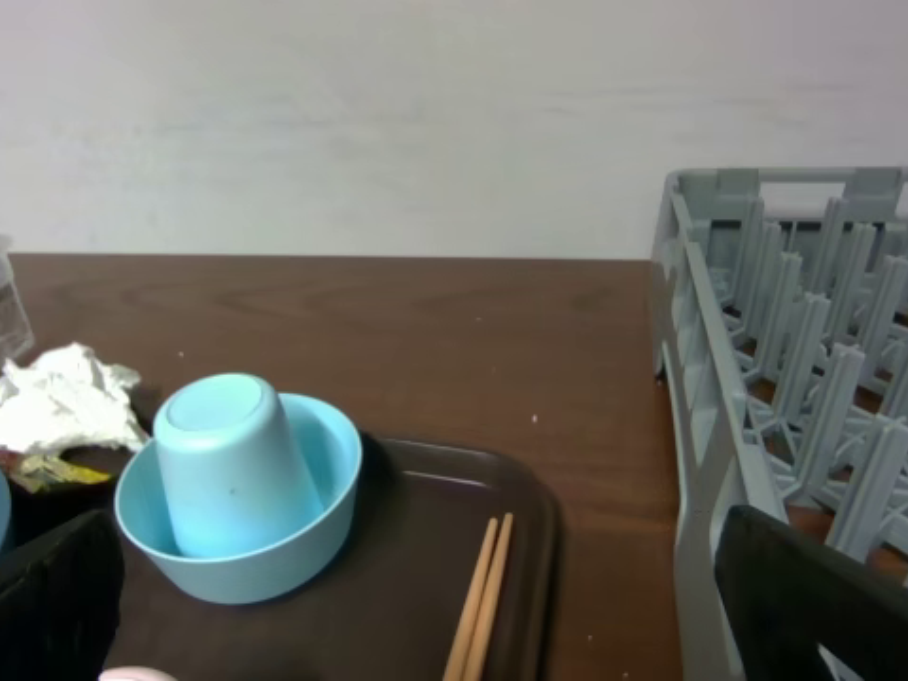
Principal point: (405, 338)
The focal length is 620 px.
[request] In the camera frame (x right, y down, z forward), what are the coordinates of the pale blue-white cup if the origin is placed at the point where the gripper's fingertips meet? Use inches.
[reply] [-2.8, 1.2, 6.8]
